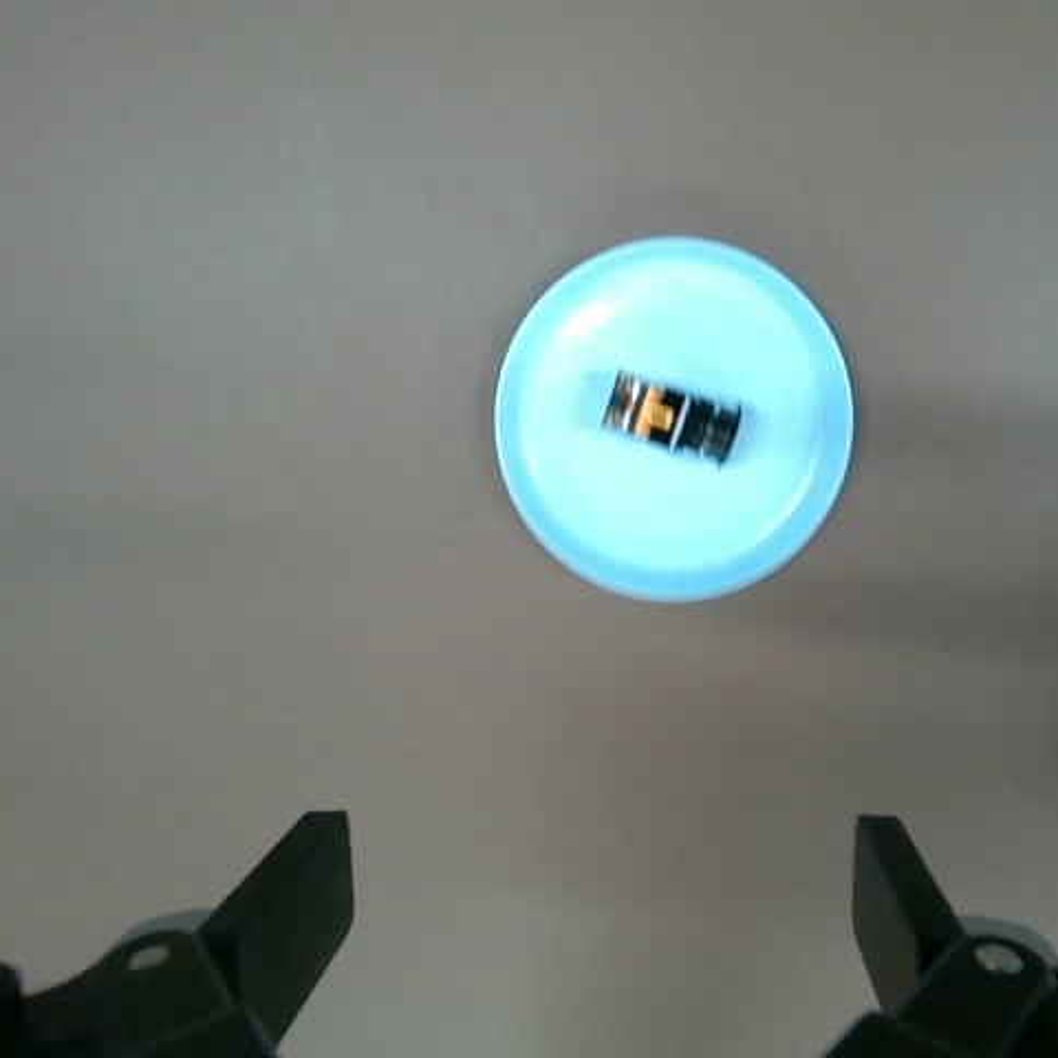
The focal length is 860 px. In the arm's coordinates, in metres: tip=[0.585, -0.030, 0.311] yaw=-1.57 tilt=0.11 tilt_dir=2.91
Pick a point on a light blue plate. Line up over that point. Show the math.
Light blue plate: at (697, 318)
Going straight down, the gripper lands at: (652, 542)
Error right in the picture ≈ 0.026 m
Error up in the picture ≈ 0.119 m
Picture right, in the arm's axes = (cos(yaw), sin(yaw)) = (cos(-1.57), sin(-1.57)) = (0.001, -1.000)
Picture up, in the arm's axes = (-sin(yaw), cos(yaw)) = (1.000, 0.001)
Move = error right × picture right + error up × picture up = 0.026 × (0.001, -1.000) + 0.119 × (1.000, 0.001) = (0.119, -0.026) m
Goal = tip + move = (0.585, -0.030) + (0.119, -0.026) = (0.704, -0.056) m
Distance to move = √(0.119² + (-0.026)²) = 0.122 m
Already lined up (within 0.02 m)? 0.122 ≥ 0.02, so no
